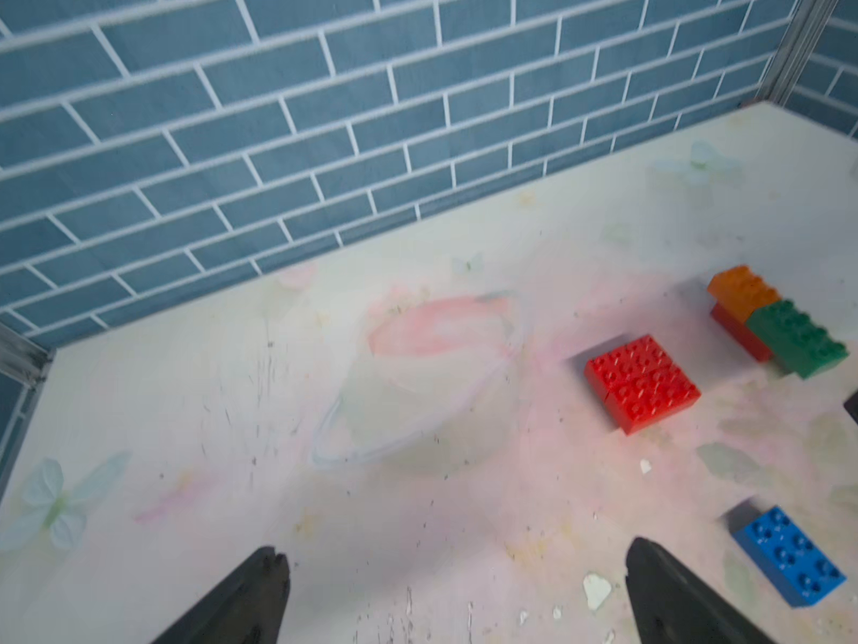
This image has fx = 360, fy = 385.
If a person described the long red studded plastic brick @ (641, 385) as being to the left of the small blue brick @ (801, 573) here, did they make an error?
no
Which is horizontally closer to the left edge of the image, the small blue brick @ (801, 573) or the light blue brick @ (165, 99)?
the light blue brick
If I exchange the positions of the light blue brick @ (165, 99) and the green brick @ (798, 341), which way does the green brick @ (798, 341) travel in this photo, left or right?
left
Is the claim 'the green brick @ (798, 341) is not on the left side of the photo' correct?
yes
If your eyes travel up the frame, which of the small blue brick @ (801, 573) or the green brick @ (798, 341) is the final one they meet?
the green brick
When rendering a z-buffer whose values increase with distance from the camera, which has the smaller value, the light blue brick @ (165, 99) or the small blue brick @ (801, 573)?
the small blue brick
